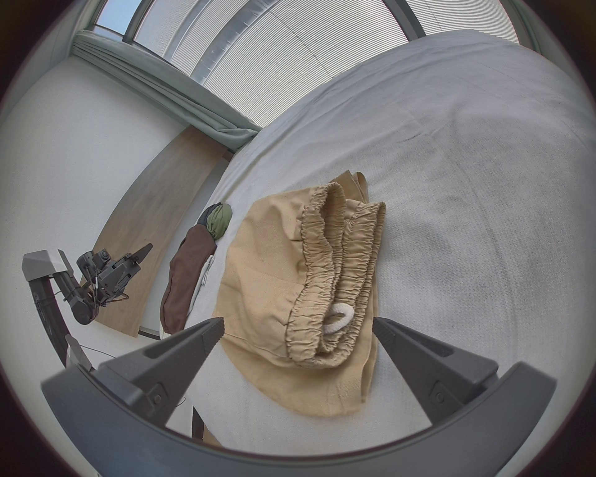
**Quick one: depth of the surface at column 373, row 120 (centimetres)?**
22.6 centimetres.

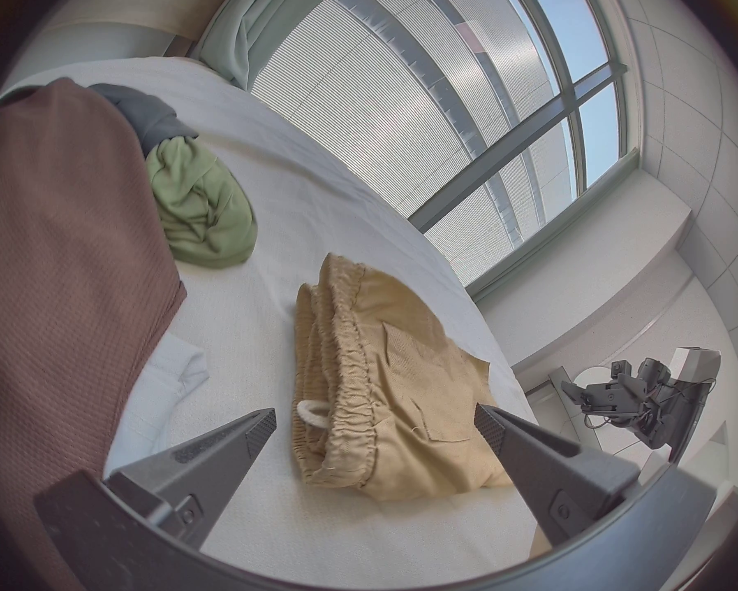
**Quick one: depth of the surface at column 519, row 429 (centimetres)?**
5.9 centimetres.

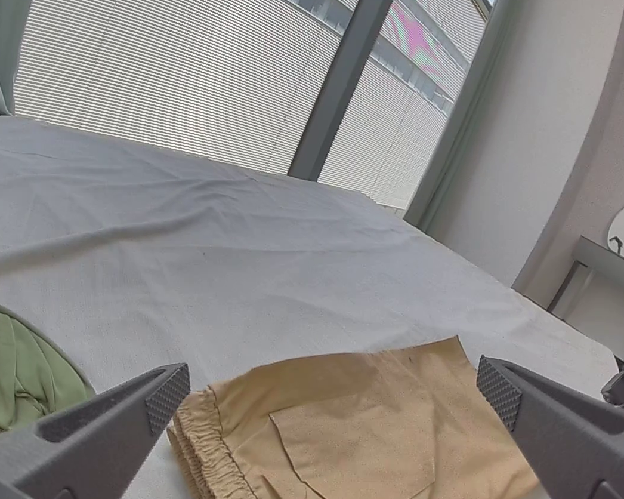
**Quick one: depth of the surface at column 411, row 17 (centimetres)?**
137.9 centimetres.

